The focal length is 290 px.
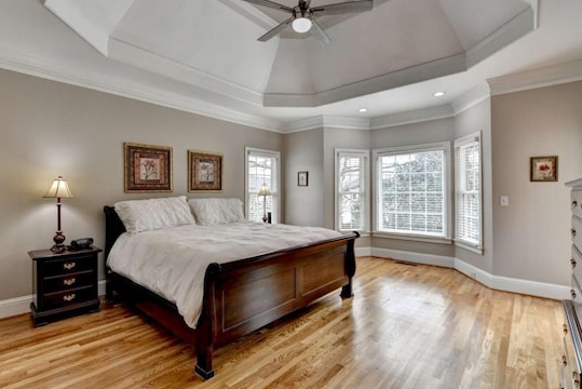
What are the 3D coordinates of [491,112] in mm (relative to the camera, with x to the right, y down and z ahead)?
(2657, -1080, 3851)

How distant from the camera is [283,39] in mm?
4255

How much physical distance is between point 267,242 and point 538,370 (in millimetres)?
2284

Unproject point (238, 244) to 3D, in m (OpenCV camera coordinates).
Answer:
(-0.47, 0.44, 2.62)

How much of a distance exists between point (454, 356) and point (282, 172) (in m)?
4.47

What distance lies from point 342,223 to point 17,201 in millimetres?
4697

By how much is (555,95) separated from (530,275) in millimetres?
2175

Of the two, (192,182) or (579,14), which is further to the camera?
(192,182)

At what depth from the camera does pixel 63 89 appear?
3.45 m

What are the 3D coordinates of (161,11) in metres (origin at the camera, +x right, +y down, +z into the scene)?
(-1.42, -2.01, 3.25)

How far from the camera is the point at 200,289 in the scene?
217cm

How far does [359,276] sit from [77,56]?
453cm

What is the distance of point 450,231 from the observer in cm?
485

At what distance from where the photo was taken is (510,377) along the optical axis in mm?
2055

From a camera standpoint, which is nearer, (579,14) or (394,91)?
(579,14)

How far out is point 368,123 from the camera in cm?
576

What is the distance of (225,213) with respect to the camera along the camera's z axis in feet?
14.8

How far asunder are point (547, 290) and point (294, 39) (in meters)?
4.60

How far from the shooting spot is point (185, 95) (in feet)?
14.5

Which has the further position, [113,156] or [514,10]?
[113,156]

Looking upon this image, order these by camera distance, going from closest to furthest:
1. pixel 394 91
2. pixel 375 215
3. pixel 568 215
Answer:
pixel 568 215
pixel 394 91
pixel 375 215

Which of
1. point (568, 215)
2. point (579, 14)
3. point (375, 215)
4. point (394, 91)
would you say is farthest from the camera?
point (375, 215)

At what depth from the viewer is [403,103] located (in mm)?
4778
